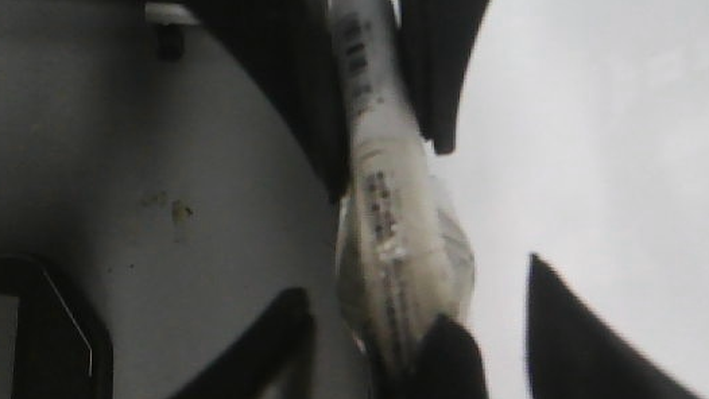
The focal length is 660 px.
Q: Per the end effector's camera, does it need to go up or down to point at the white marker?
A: Up.
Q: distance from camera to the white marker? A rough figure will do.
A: Approximately 12 centimeters.
